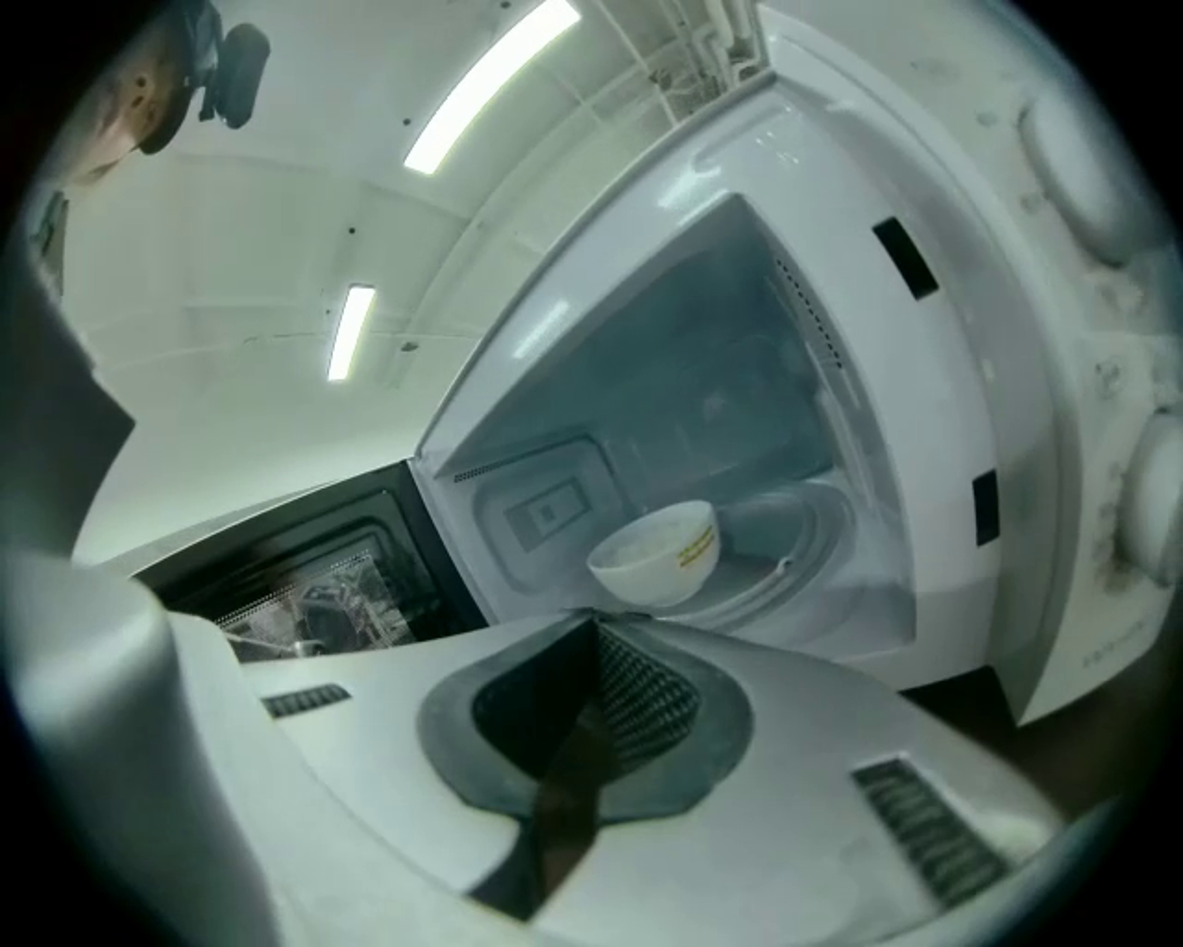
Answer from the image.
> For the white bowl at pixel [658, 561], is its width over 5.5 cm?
Yep
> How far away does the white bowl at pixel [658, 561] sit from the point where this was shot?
6.0 in
